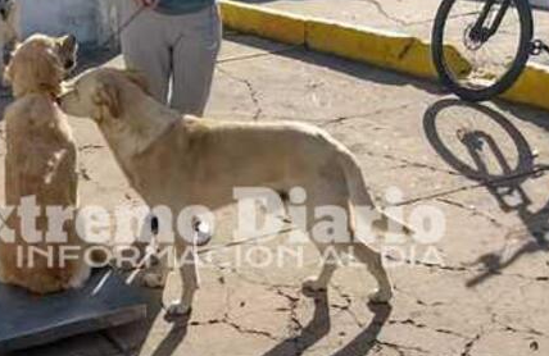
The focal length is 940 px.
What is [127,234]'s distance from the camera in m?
5.23

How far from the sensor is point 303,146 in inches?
159

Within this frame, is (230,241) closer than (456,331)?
No

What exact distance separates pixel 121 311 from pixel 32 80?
1097mm

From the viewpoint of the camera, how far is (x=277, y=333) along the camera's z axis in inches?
164

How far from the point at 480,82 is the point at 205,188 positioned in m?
3.96

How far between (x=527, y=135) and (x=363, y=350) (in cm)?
309

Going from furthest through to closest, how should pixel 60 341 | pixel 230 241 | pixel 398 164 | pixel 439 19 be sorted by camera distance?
pixel 439 19, pixel 398 164, pixel 230 241, pixel 60 341

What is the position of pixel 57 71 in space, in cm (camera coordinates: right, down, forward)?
(-96, -48, 411)

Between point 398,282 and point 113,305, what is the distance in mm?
1433

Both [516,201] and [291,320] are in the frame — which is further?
[516,201]

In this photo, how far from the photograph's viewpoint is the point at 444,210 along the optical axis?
545 cm

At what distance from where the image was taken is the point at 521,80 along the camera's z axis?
286 inches

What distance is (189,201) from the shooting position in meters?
4.16

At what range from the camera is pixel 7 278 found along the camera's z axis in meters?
4.23

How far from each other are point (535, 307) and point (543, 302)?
67 millimetres

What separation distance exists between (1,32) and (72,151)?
421 cm

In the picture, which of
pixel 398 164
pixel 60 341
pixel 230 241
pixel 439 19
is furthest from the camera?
pixel 439 19

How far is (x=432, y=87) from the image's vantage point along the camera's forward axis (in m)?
7.74

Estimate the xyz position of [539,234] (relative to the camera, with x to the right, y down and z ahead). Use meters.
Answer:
(1.41, 0.31, 5.13)

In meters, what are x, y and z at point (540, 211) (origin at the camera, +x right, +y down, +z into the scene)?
(1.49, 0.20, 5.42)

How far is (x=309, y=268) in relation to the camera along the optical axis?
481 cm

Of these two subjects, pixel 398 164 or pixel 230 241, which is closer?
pixel 230 241
